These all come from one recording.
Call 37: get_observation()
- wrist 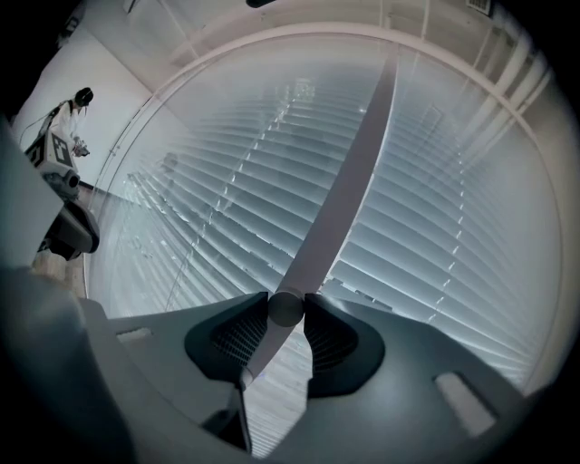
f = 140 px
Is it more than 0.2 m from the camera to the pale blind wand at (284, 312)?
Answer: No
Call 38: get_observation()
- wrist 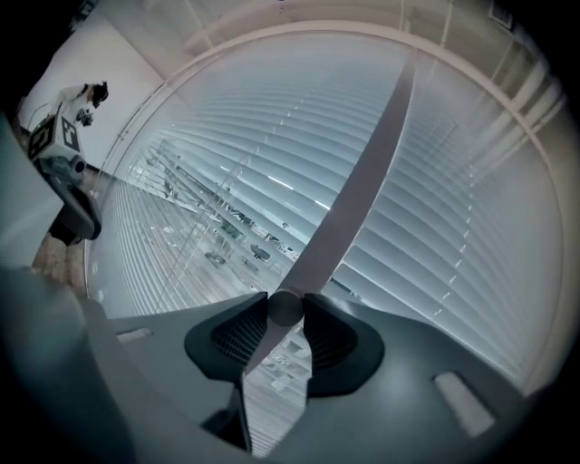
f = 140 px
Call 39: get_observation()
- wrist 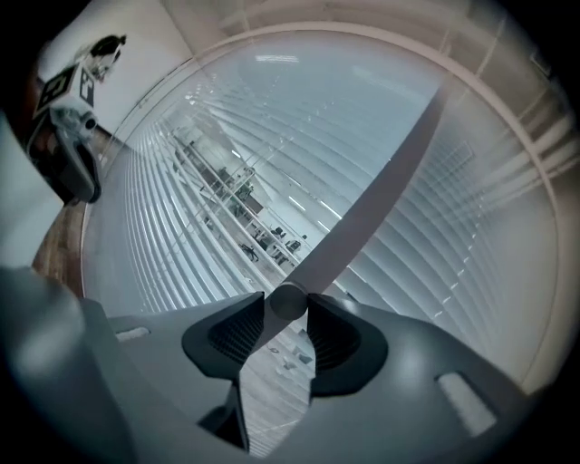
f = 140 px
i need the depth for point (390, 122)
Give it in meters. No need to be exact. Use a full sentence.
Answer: The estimated depth of point (390, 122) from the camera is 0.17 m.
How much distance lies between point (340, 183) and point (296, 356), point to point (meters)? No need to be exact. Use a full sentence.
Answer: Point (340, 183) and point (296, 356) sit about 0.21 m from each other.
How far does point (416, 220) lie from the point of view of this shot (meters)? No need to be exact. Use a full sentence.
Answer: The estimated depth of point (416, 220) from the camera is 0.13 m.
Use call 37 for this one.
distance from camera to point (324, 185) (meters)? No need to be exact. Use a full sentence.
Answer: Along the camera's viewing axis, point (324, 185) is 0.17 m out.
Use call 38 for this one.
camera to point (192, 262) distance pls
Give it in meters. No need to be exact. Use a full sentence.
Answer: The scene depth at point (192, 262) is 0.19 m.
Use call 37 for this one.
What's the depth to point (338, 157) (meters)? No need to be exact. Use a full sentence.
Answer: Relative to the camera, point (338, 157) sits at a depth of 0.17 m.
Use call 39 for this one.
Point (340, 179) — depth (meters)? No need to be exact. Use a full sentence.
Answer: Along the camera's viewing axis, point (340, 179) is 0.17 m out.
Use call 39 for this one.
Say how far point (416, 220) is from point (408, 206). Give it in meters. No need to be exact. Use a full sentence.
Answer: The actual distance between point (416, 220) and point (408, 206) is close to 0.02 m.
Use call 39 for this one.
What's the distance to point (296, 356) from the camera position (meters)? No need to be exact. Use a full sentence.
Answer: Point (296, 356) lies at roughly 0.12 m from the camera.
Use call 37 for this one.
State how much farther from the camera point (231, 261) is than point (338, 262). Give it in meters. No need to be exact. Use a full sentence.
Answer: The difference in camera distance, point (231, 261) minus point (338, 262), is 0.04 m.
